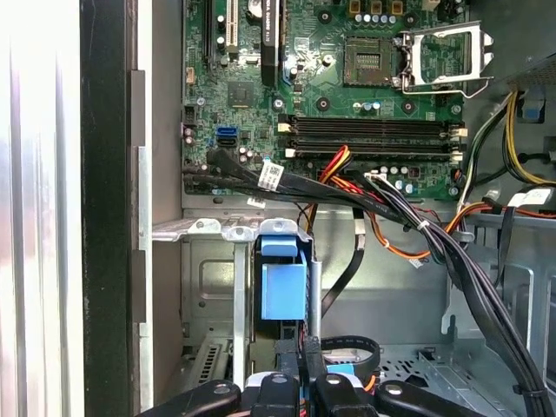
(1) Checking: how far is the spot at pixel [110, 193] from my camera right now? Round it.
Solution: The spot at pixel [110, 193] lies at roughly 0.14m from the camera.
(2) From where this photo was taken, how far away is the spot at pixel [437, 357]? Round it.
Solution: From the viewpoint of this photo, the spot at pixel [437, 357] is 0.32m away.
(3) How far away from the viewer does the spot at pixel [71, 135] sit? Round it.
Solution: The camera is separated from the spot at pixel [71, 135] by 0.31m.
